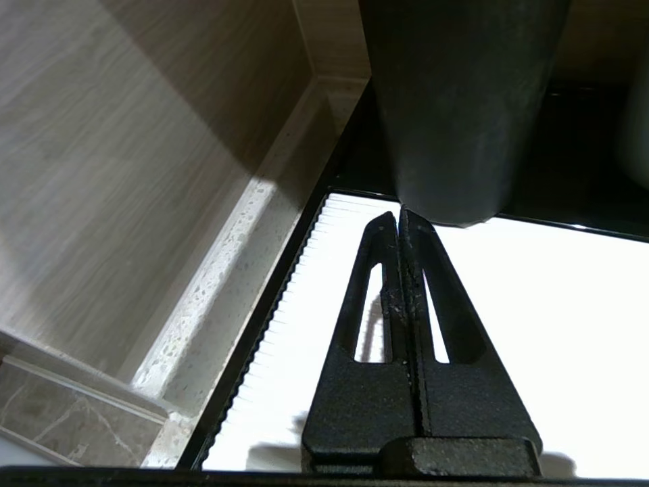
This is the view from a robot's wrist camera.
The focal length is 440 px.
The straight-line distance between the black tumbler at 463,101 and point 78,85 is 138 mm.
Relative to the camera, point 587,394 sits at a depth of 147 mm.
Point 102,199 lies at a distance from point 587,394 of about 199 mm.
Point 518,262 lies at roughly 181 mm from the camera.
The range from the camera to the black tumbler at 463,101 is 141 mm.
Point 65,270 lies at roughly 177 mm from the camera.
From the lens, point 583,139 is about 209 mm away.
